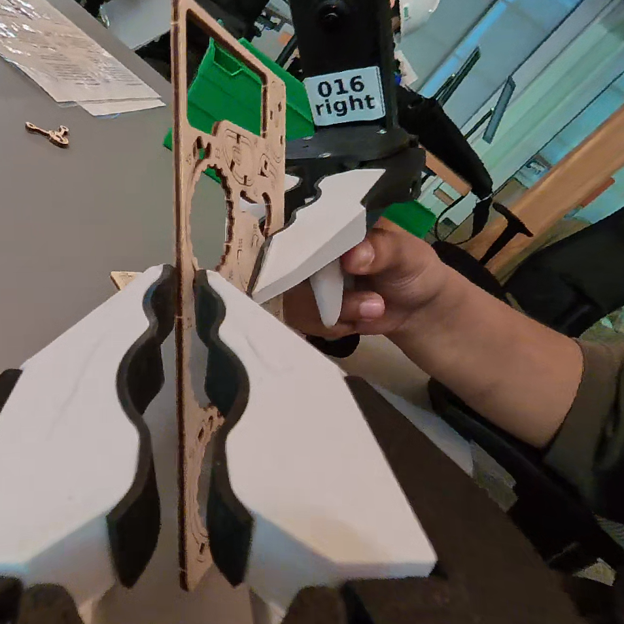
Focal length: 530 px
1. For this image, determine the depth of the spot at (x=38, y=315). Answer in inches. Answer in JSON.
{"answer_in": 9.1}
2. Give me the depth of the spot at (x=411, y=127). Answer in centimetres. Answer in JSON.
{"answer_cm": 171.5}
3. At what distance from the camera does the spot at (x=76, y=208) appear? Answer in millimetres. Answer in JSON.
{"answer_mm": 319}
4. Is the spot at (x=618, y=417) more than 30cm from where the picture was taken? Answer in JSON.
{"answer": true}
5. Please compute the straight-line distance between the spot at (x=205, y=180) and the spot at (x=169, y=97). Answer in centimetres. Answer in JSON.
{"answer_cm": 19.9}
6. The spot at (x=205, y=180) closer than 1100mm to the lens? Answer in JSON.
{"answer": true}
